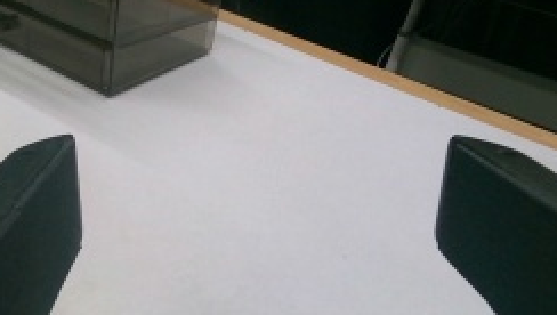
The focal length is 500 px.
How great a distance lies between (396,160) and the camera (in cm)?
35.2

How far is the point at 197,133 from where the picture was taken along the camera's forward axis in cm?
31.4

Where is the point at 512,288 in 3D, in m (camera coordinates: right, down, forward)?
(0.038, 0.021, 0.088)

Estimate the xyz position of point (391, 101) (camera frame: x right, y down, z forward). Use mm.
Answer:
(96, -49, 442)

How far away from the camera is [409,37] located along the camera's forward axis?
1.717 meters

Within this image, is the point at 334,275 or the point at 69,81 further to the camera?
the point at 69,81

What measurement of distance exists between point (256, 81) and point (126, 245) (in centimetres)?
22.2

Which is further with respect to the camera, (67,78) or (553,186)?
(67,78)

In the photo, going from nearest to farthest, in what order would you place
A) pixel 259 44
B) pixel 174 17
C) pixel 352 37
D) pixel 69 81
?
pixel 69 81 < pixel 174 17 < pixel 259 44 < pixel 352 37

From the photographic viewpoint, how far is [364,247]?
26.2 cm

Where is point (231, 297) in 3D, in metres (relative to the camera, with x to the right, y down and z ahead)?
(-0.020, 0.059, 0.209)

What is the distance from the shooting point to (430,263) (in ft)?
0.875

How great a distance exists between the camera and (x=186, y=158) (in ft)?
0.938

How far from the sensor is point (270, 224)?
0.256 meters

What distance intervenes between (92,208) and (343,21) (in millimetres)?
1815

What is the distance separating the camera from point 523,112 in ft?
5.551

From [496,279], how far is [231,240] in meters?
0.160

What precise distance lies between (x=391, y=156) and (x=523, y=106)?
4.953 ft

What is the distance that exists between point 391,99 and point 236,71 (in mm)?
140

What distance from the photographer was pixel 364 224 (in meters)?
0.279

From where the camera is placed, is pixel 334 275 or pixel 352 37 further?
pixel 352 37

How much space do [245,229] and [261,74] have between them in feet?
0.668

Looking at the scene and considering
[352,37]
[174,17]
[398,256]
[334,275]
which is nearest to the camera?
[334,275]
